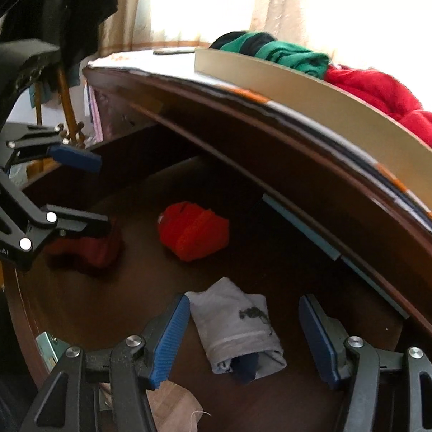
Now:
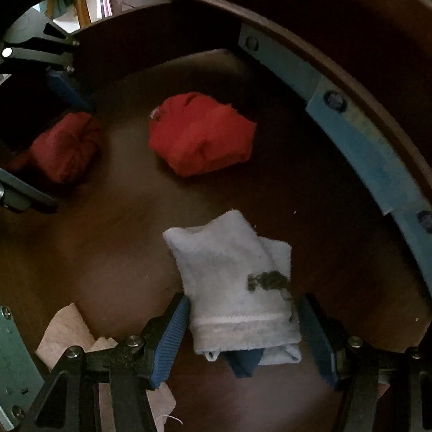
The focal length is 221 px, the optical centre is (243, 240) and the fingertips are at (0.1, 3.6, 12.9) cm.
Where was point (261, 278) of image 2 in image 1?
[247, 311]
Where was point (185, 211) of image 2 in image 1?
[190, 283]
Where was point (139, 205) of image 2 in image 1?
[157, 282]
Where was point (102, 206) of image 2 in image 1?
[130, 283]
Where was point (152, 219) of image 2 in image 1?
[168, 290]
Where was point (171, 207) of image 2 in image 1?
[180, 282]
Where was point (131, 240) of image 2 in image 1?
[154, 303]
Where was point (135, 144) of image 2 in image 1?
[146, 241]
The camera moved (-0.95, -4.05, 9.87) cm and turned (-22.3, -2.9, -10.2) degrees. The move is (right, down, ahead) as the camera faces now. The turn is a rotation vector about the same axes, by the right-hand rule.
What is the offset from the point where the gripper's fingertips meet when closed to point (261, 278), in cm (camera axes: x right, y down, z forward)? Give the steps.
Match in image 1: (247, 311)
Lens distortion: small
With the camera's turn undone = (247, 311) rotated by (22.3, 2.9, 10.2) degrees = (253, 224)
Shift in y = 224 - 278 = -54 px
Pixels from centre = 224 - 240 = -16 px
Depth = (focal length × move down - pixels from centre × move ahead) / shift = (221 × (-4.05) - (-16) × 9.87) / (-54) = (-895.05 - (-157.92)) / (-54) = -737.13 / (-54) = 13.7 cm
Right of the camera = (x - centre x) × depth / focal length = (261 - 243) × 13.7 / 221 = 1.1 cm
Down from the camera = (y - centre y) × depth / focal length = (278 - 240) × 13.7 / 221 = 2.4 cm
Offset = (right, down, depth) - fingertips = (1.1, 2.4, 13.7) - (0.1, 3.6, 12.9) = (1.0, -1.2, 0.8) cm
Between the fingers? maybe
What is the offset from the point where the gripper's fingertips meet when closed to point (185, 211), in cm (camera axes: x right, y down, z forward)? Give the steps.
Match in image 1: (190, 283)
Lens distortion: too large to triangulate
Depth by eye ≈ 17.1 cm
Right of the camera ≈ -4.6 cm
Down from the camera ≈ -2.4 cm
Offset = (right, down, depth) - fingertips = (-4.6, -2.4, 17.1) - (0.1, 3.6, 12.9) = (-4.7, -6.0, 4.2) cm
Between the fingers? no
